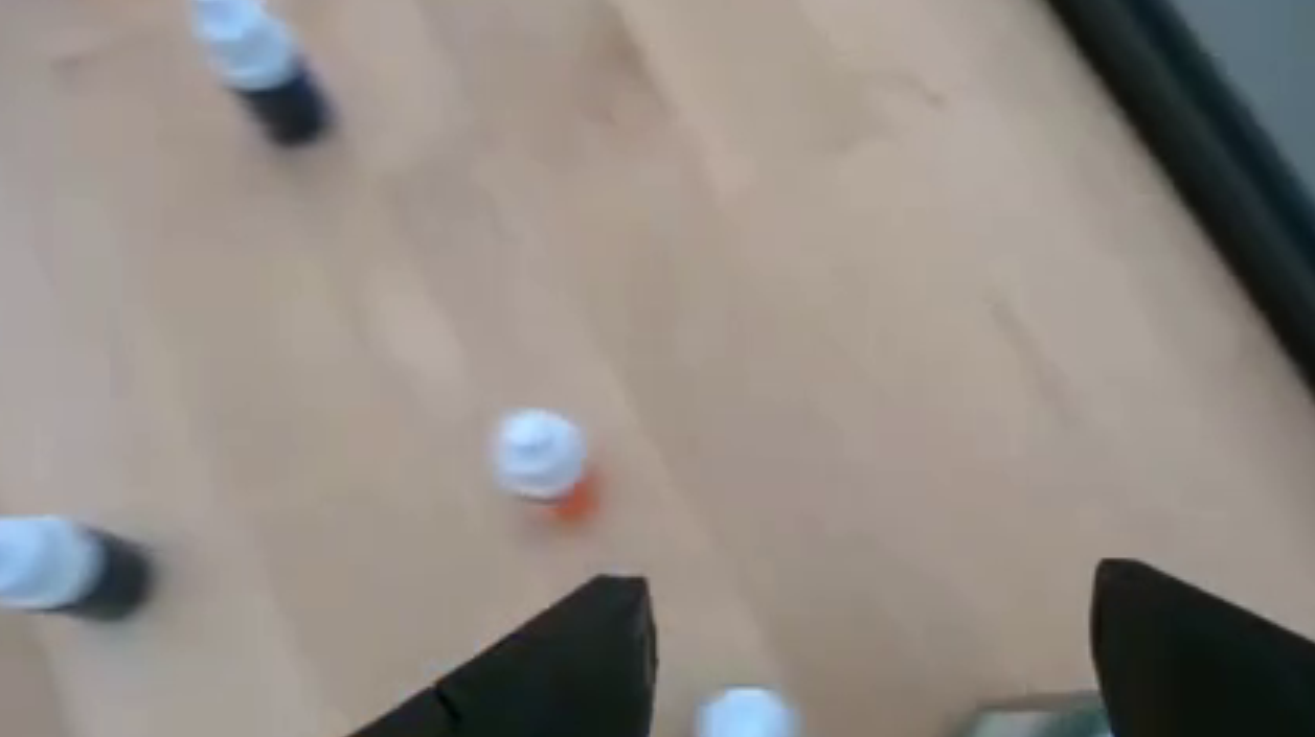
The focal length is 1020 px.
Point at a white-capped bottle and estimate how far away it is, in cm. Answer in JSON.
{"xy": [745, 735], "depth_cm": 19.1}
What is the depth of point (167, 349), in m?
0.242
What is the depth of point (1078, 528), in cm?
24.8
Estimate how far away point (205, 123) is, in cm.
25.9
